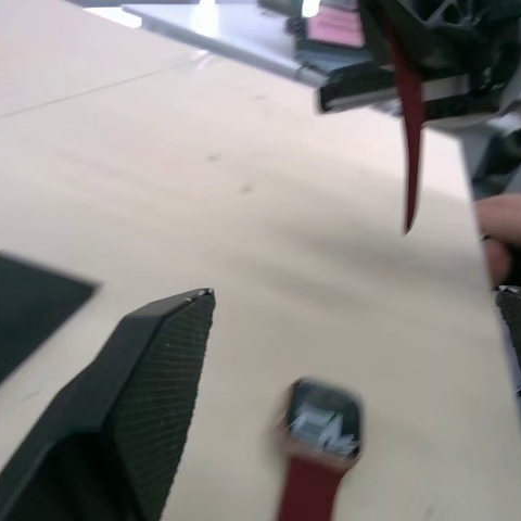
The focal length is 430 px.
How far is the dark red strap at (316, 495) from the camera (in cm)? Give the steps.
True size ≈ 2.0 cm
Endpoints: (284, 488), (334, 499)
Size in pixels = √((334 - 284)² + (499 - 488)²) = 51 px
Depth = focal length × true size / size in pixels = 430 × 2.0 / 51 = 16.9 cm
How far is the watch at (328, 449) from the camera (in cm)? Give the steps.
True size ≈ 3.3 cm
Endpoints: (282, 449), (361, 450)
Size in pixels = √((361 - 282)² + (450 - 449)²) = 79 px
Depth = focal length × true size / size in pixels = 430 × 3.3 / 79 = 18.0 cm
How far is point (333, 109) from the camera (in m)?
0.26
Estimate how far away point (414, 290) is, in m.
0.29
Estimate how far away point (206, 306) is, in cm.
10.0
